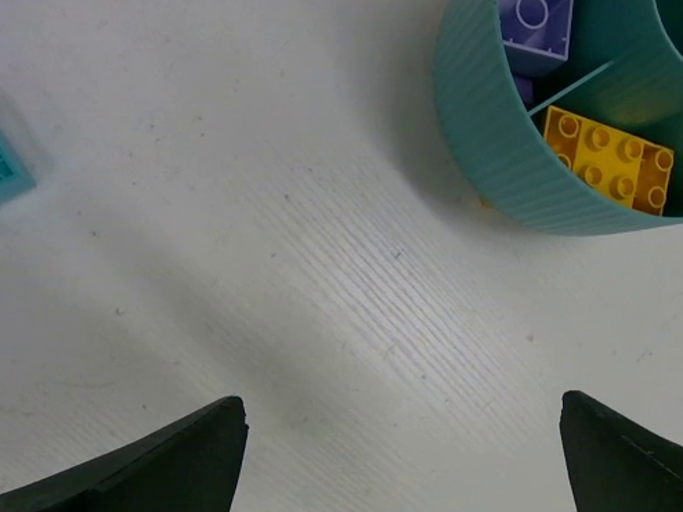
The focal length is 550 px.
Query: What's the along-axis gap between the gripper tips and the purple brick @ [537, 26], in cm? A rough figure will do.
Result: About 14 cm
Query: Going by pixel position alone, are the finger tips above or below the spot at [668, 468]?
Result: Above
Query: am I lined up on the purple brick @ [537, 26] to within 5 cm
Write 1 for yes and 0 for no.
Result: 0
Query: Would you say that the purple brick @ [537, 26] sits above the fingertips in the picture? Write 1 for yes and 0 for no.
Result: 1
